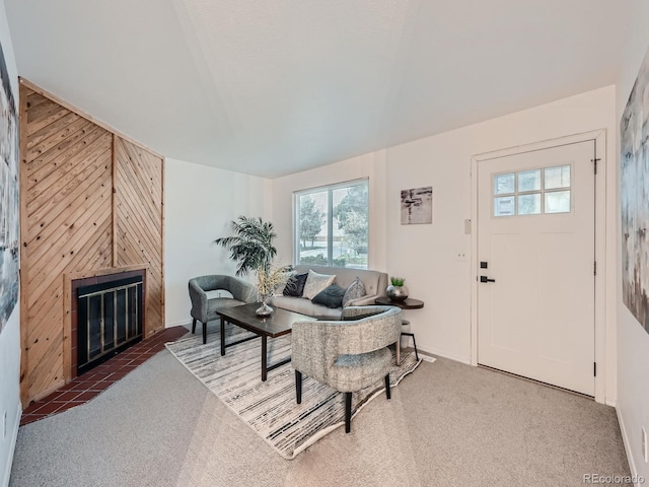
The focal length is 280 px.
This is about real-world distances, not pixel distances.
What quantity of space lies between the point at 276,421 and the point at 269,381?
585 mm

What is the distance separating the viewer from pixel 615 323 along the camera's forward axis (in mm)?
2246

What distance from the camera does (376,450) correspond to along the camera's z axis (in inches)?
69.4

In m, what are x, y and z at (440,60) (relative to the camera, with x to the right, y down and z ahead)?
(0.79, -1.24, 1.91)

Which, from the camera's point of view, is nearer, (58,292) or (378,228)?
(58,292)

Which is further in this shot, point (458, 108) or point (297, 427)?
point (458, 108)

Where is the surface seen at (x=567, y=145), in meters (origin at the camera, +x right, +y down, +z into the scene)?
(2.10, -0.85, 2.44)

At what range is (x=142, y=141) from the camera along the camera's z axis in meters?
3.55

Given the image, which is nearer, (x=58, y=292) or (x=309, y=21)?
(x=309, y=21)

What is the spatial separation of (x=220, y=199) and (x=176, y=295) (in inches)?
67.5

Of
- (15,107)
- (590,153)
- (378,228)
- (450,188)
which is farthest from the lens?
(378,228)

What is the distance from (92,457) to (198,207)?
3.47 m

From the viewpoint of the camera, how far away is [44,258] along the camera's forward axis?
2.43m

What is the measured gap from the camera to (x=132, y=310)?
138 inches

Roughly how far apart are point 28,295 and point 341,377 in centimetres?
258

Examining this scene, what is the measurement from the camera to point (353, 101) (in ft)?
8.15

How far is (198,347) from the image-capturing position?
133 inches

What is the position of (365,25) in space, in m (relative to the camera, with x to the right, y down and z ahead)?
(0.23, -1.23, 1.59)

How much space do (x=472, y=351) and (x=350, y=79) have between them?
9.43 feet

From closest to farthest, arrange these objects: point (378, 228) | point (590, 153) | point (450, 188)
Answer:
point (590, 153), point (450, 188), point (378, 228)

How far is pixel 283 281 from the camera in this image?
3.13 metres

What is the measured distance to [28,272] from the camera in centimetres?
228

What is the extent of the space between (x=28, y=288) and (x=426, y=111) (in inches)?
147
